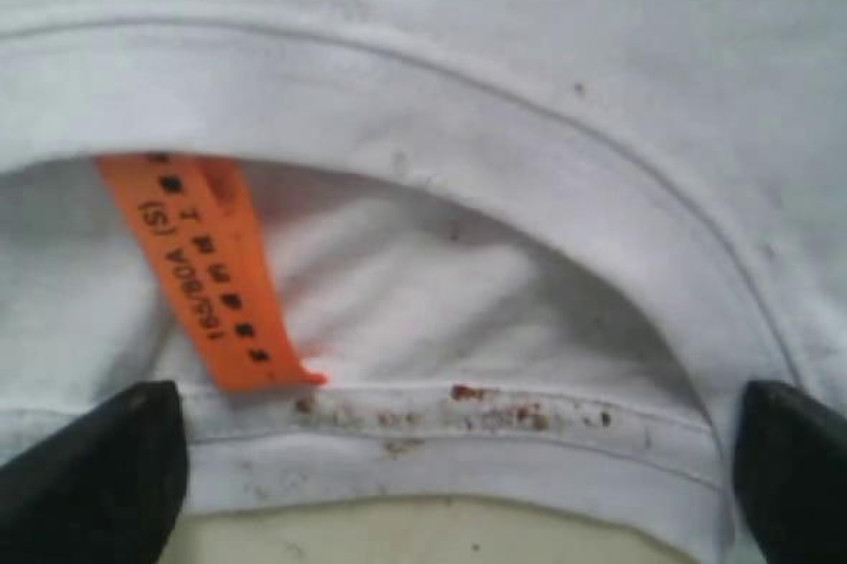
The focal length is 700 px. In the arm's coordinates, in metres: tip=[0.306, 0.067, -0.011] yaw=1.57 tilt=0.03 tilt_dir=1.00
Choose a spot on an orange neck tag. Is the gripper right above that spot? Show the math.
Orange neck tag: pixel (208, 270)
Where the gripper would land: (466, 433)
Gap right in the picture ≈ -0.039 m
Gap up in the picture ≈ 0.031 m
Picture right, in the arm's axes = (cos(yaw), sin(yaw)) = (cos(1.57), sin(1.57)) = (0.001, 1.000)
Picture up, in the arm's axes = (-sin(yaw), cos(yaw)) = (-1.000, 0.001)
Move = gap right × picture right + gap up × picture up = -0.039 × (0.001, 1.000) + 0.031 × (-1.000, 0.001) = (-0.031, -0.039) m
Goal = tip + move = (0.306, 0.067) + (-0.031, -0.039) = (0.275, 0.028) m
Length of the move = √((-0.031)² + (-0.039)²) = 0.050 m
Lined up (within 0.02 m)? 0.050 ≥ 0.02, so no
